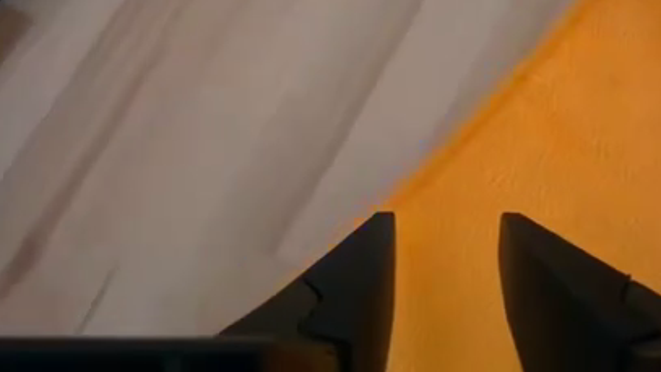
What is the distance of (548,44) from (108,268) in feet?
0.475

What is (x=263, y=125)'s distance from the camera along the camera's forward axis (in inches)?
6.40

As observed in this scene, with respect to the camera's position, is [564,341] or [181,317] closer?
[564,341]

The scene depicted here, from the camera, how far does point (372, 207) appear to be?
0.495 ft

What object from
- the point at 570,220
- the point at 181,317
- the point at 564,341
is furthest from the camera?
the point at 181,317

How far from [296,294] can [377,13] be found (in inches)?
4.49

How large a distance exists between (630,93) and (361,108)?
79 millimetres

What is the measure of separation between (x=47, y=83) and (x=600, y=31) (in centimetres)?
17.4

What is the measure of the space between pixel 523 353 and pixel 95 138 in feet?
0.465

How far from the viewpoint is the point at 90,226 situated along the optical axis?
0.169 meters

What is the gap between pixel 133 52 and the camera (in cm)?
17.7

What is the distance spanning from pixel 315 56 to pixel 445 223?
0.065 metres

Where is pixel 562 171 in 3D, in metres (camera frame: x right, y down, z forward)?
(0.064, -0.004, 0.138)

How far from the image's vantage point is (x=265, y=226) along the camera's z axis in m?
0.157

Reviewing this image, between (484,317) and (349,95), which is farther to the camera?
(349,95)

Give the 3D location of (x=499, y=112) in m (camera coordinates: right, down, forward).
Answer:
(0.049, -0.021, 0.146)

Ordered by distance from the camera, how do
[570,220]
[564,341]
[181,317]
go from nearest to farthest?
1. [564,341]
2. [570,220]
3. [181,317]

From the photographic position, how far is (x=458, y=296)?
5.50 inches

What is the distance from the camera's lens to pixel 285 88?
0.163 metres

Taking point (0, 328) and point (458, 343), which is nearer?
point (458, 343)

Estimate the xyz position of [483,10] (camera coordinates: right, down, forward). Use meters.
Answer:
(0.047, -0.054, 0.154)

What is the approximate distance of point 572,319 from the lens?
6.9 cm

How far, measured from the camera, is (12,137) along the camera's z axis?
0.180 m
